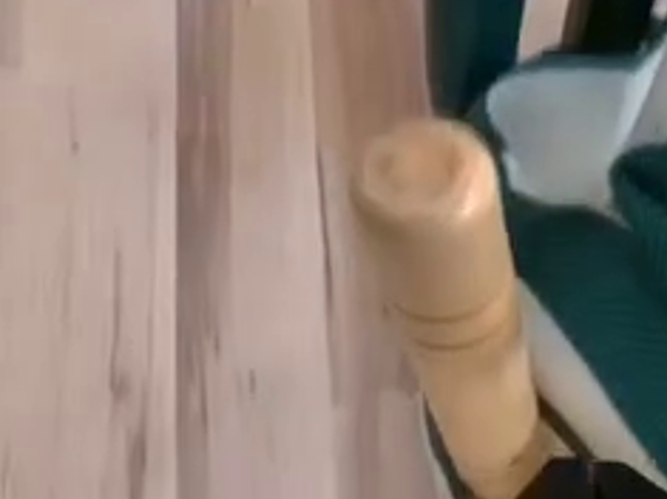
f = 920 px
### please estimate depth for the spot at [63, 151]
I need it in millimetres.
311 mm

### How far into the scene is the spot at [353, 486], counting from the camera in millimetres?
263 mm

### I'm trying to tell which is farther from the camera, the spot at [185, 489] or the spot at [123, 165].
The spot at [123, 165]

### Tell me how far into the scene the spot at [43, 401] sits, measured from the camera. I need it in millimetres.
278 mm

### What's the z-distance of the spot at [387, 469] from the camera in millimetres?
264 mm

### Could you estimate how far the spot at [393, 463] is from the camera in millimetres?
265 mm

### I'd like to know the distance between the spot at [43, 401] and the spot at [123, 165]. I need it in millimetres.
77 mm

